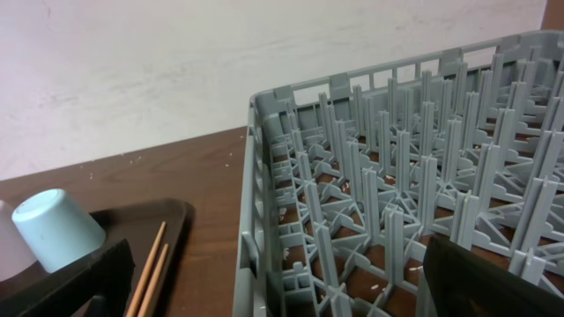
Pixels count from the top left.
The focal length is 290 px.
How far is it, along the gripper's heading, from the fingertips to the light-blue cup? About 19.3 centimeters
Which way to the light-blue cup from the tool tip, left or right? Left
Is the gripper to the left of the brown tray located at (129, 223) in the image? Yes or no? No
What distance separates the brown tray from the camera? About 40.4 centimeters
